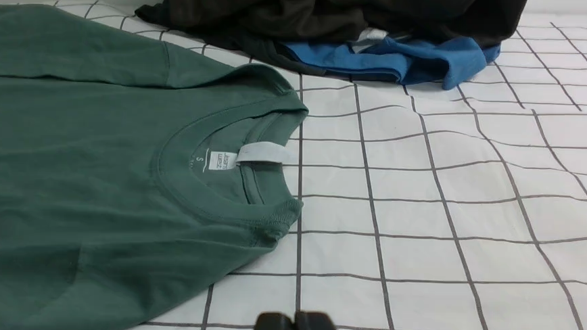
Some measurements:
How far does the collar at pixel (x=235, y=174) lie from the point of view of this shot?
Roughly 42.7 cm
Depth check: is point (x=158, y=10) in front of point (x=315, y=105) from the camera's point of view? Return a boolean.
False
Along the viewing direction, how far away is point (x=78, y=92)?
Roughly 52.8 cm
Can you estimate how far the collar at pixel (x=235, y=174) is from point (x=454, y=230)?
Roughly 15.2 cm
Which lies at the greater depth: point (x=204, y=218) or point (x=1, y=58)?
Point (x=1, y=58)
How far from the camera would you say point (x=546, y=288) is?
Roughly 34.3 cm
